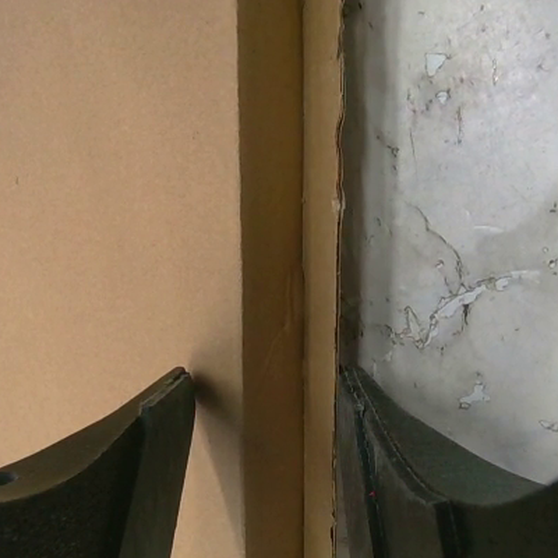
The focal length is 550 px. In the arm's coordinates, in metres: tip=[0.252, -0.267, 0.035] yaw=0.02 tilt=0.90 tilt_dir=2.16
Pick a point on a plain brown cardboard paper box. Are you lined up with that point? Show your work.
Plain brown cardboard paper box: at (129, 130)
Where the gripper would land if lowered vertically: (264, 379)
Offset right in the picture ≈ -0.033 m
Offset up in the picture ≈ 0.066 m
Picture right, in the arm's axes = (cos(yaw), sin(yaw)) = (cos(0.02), sin(0.02)) = (1.000, 0.020)
Picture up, in the arm's axes = (-sin(yaw), cos(yaw)) = (-0.020, 1.000)
Move = offset right × picture right + offset up × picture up = -0.033 × (1.000, 0.020) + 0.066 × (-0.020, 1.000) = (-0.034, 0.065) m
Target = tip + move = (0.252, -0.267) + (-0.034, 0.065) = (0.218, -0.202) m
Length of the move = √((-0.034)² + 0.065²) = 0.073 m
Lined up (within 0.02 m)? 0.073 ≥ 0.02, so no
